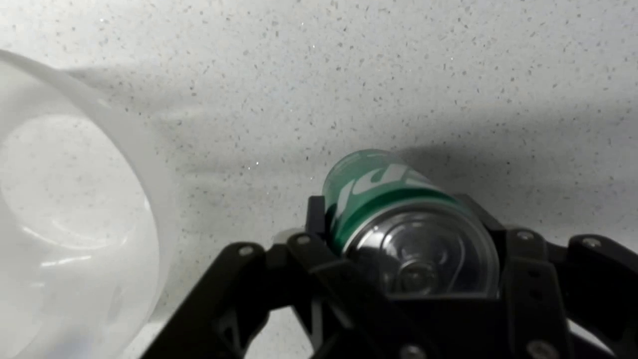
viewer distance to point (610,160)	0.28 m
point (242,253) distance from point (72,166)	0.21 m
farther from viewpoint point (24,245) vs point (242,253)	Point (24,245)
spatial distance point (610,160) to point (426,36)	0.18 m
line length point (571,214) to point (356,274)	0.28 m
